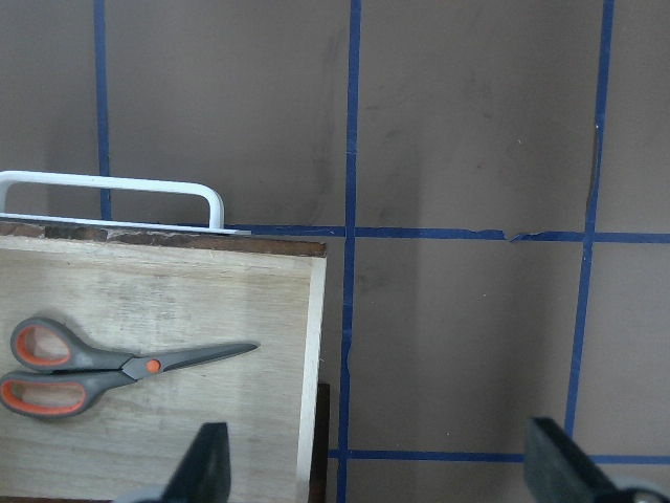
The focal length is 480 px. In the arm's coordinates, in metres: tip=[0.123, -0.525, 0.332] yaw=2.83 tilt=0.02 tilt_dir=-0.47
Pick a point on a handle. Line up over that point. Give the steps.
Handle: pixel (36, 395)
Going straight down, the gripper lands at: (356, 279)
Offset right in the picture: about -0.248 m
Offset up in the picture: about -0.065 m
Picture right, in the arm's axes = (cos(yaw), sin(yaw)) = (cos(2.83), sin(2.83)) = (-0.952, 0.307)
Picture up, in the arm's axes = (-sin(yaw), cos(yaw)) = (-0.307, -0.952)
Move = offset right * picture right + offset up * picture up = -0.248 * (-0.952, 0.307) + (-0.065) * (-0.307, -0.952) = (0.256, -0.014) m
Goal = tip + move = (0.123, -0.525) + (0.256, -0.014) = (0.379, -0.539) m
Distance to move = sqrt(0.256^2 + (-0.014)^2) = 0.256 m
Lined up before the move (within 0.02 m)? 0.256 >= 0.02, so no
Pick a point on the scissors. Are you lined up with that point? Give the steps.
Scissors: pixel (77, 372)
Going straight down, the gripper lands at: (356, 279)
Offset right in the picture: about -0.215 m
Offset up in the picture: about -0.047 m
Picture right, in the arm's axes = (cos(yaw), sin(yaw)) = (cos(2.83), sin(2.83)) = (-0.952, 0.307)
Picture up, in the arm's axes = (-sin(yaw), cos(yaw)) = (-0.307, -0.952)
Move = offset right * picture right + offset up * picture up = -0.215 * (-0.952, 0.307) + (-0.047) * (-0.307, -0.952) = (0.219, -0.021) m
Goal = tip + move = (0.123, -0.525) + (0.219, -0.021) = (0.342, -0.546) m
Distance to move = sqrt(0.219^2 + (-0.021)^2) = 0.220 m
Lined up (within 0.02 m)? 0.220 >= 0.02, so no
